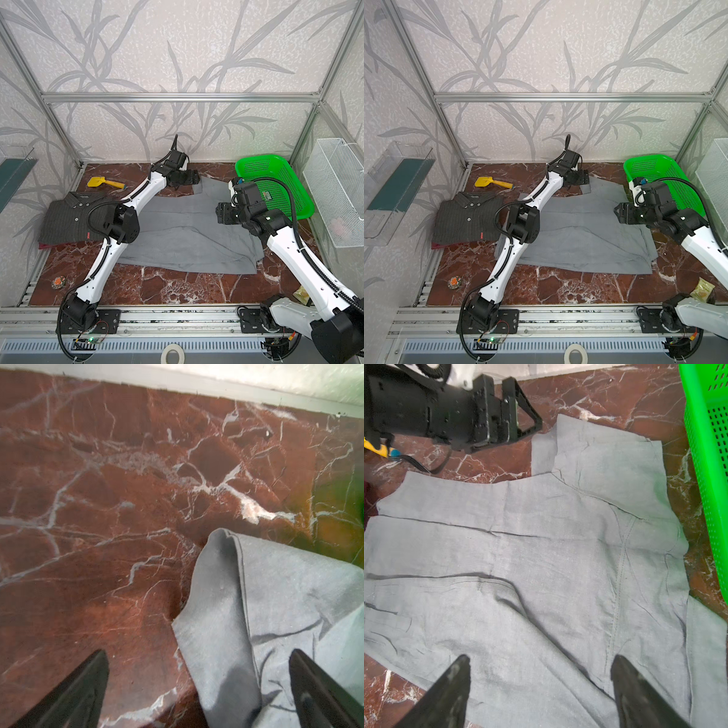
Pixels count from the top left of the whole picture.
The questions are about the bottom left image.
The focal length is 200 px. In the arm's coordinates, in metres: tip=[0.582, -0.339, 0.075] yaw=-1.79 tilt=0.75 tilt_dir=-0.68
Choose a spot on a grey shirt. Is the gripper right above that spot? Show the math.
Grey shirt: at (286, 600)
Spot straight below the gripper: (167, 637)
Offset right in the image ≈ 0.081 m
Offset up in the image ≈ 0.024 m
Image right, in the arm's axes = (cos(yaw), sin(yaw)) = (cos(-1.79), sin(-1.79)) = (-0.217, -0.976)
Image up, in the arm's axes = (-sin(yaw), cos(yaw)) = (0.976, -0.217)
Move = offset right · image right + offset up · image up = 0.081 · (-0.217, -0.976) + 0.024 · (0.976, -0.217) = (0.006, -0.084) m
Goal = tip + move = (0.582, -0.339) + (0.006, -0.084) = (0.588, -0.423) m
Length of the move = √(0.006² + (-0.084)²) = 0.084 m
Lined up (within 0.02 m)? 0.084 ≥ 0.02, so no
